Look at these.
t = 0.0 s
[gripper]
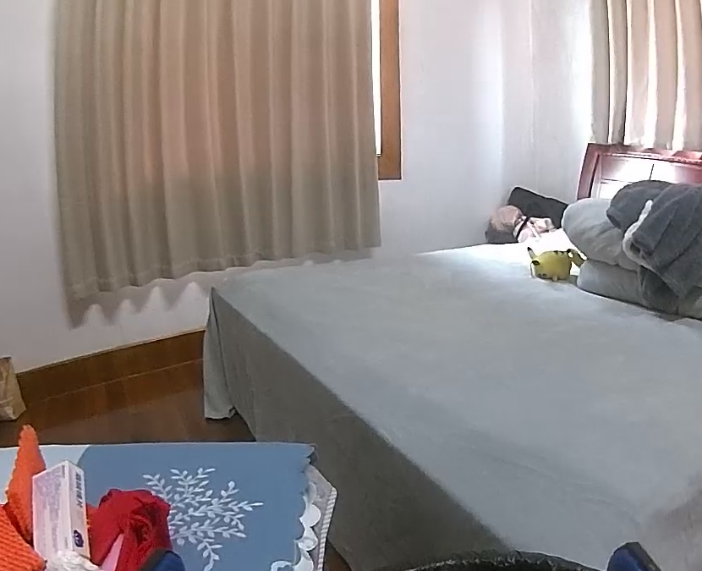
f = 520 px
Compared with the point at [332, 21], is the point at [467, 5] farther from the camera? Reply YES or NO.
YES
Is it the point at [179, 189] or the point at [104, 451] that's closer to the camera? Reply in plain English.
Should be the point at [104, 451].
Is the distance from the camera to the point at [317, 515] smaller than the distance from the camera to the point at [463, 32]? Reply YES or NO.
YES
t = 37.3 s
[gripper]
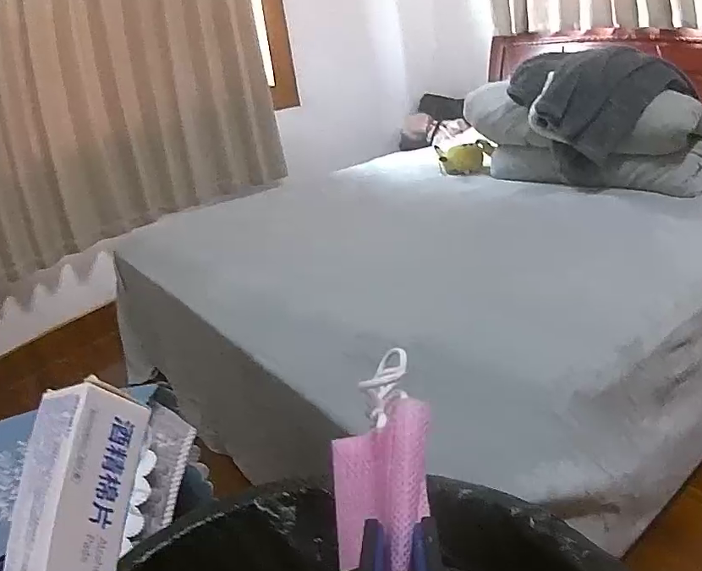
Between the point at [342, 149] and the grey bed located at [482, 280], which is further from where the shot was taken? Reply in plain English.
I'd go with the point at [342, 149].
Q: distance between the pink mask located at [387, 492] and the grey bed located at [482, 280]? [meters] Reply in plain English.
Estimated: 0.65 metres.
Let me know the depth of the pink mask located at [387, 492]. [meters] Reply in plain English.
Estimated at 0.12 metres.
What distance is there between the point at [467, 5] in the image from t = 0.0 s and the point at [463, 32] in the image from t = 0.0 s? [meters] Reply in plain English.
Roughly 0.20 metres in a straight line.
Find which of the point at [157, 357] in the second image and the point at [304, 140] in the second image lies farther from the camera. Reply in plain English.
The point at [304, 140] in the second image, it's more distant.
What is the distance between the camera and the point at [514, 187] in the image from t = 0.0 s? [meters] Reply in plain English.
Depth: 3.15 metres.
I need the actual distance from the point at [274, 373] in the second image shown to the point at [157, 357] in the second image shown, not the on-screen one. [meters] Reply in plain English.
Roughly 1.05 metres in a straight line.
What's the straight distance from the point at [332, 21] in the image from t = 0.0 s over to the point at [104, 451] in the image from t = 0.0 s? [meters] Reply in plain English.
roughly 2.31 metres
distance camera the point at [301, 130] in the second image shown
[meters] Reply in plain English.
2.64 metres or so.
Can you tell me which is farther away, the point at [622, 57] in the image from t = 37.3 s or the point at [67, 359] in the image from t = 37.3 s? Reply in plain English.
The point at [67, 359] in the image from t = 37.3 s is the farther one.
